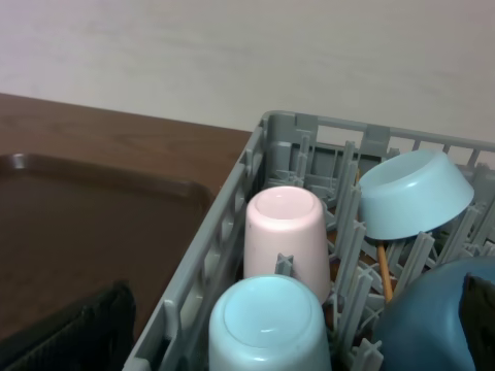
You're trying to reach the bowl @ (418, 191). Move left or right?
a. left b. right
b
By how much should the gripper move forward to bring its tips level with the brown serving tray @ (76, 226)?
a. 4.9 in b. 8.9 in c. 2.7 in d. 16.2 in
b
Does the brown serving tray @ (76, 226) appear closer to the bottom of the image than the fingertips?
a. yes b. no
b
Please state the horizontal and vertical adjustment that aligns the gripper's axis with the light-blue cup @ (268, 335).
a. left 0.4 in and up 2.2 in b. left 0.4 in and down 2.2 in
b
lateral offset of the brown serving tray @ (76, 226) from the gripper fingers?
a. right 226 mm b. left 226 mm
b
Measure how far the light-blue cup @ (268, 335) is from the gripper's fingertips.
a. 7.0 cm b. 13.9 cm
a
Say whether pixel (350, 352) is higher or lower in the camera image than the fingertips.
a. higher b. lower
b
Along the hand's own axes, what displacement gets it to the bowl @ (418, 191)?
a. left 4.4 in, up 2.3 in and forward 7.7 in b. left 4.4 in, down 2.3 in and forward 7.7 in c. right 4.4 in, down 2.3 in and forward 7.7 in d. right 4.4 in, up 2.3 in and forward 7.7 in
c
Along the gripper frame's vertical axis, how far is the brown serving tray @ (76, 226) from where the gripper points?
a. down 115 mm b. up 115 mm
a
